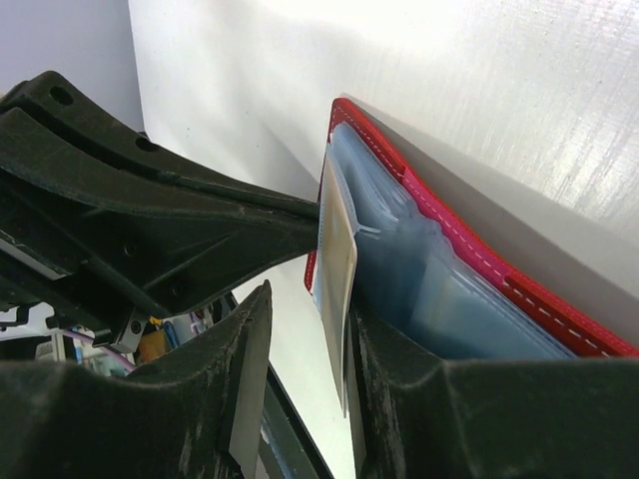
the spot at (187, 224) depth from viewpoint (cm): 14.9
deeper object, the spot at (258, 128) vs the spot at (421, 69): spot at (258, 128)
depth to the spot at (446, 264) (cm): 10.1
